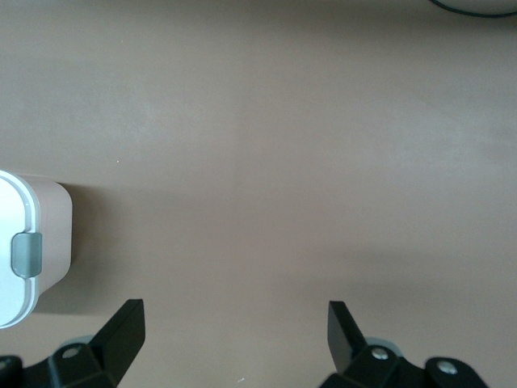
Moving straight along its axis, the tool tip reaches the level of the lid after twenty-eight centimetres.
The sideways correction needed to align the end effector with the lid is thirty-three centimetres to the left.
